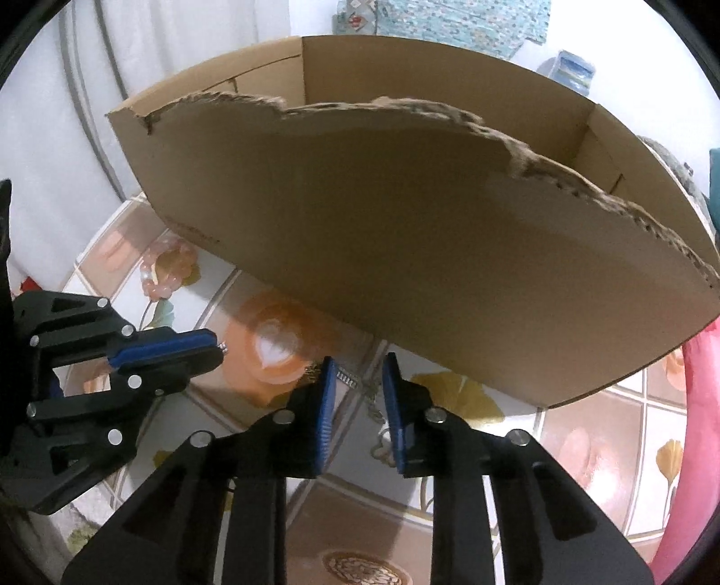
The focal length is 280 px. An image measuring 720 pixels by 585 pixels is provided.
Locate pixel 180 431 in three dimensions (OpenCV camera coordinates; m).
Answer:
(-0.090, 0.068, 0.108)

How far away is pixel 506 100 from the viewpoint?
0.551 ft

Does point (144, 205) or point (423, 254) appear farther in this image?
point (144, 205)

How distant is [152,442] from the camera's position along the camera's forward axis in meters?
0.103

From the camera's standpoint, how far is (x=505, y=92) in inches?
6.41

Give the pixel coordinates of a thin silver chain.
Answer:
(365, 389)

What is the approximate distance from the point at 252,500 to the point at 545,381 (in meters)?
0.112

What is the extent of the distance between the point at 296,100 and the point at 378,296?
0.875 ft

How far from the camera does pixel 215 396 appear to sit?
12.0 centimetres

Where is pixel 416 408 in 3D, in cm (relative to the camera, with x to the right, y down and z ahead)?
(2.0, 3.7, 8.5)

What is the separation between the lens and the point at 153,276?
15.8cm

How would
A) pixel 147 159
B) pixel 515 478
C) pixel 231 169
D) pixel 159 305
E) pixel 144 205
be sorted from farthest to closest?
pixel 144 205 > pixel 159 305 > pixel 147 159 > pixel 231 169 > pixel 515 478

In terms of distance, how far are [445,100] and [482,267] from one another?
0.732ft

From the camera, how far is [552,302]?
2.39 inches

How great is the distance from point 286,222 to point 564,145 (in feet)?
0.809

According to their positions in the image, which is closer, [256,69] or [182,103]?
[182,103]

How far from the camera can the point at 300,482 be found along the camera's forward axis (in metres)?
0.100

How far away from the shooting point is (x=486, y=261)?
0.208 feet
